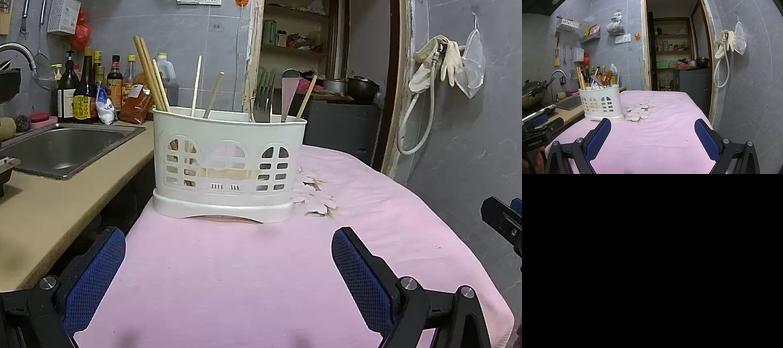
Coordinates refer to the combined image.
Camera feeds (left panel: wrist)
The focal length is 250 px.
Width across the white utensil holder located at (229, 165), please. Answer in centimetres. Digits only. 17.7
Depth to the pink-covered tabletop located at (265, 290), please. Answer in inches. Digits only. 7.5
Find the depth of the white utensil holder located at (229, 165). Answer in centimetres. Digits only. 28.3
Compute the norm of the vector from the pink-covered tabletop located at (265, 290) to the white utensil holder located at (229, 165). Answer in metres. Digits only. 0.144
